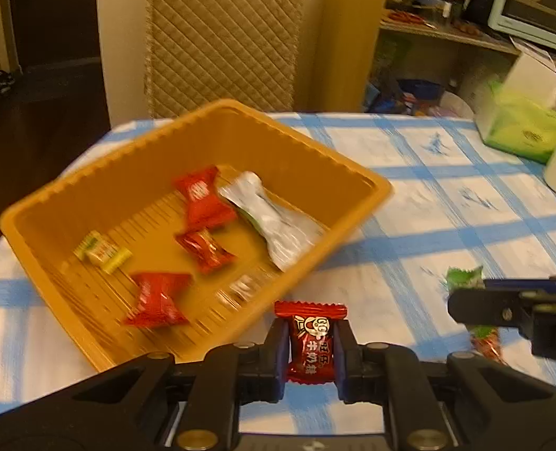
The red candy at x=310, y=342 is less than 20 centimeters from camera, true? Yes
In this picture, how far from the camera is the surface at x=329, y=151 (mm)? 364 millimeters
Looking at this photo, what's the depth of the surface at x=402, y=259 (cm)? 35.8 centimeters
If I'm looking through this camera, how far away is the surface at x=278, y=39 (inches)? 40.0 inches
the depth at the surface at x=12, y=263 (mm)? 312 millimeters
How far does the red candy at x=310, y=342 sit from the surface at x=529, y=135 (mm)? 549 millimeters
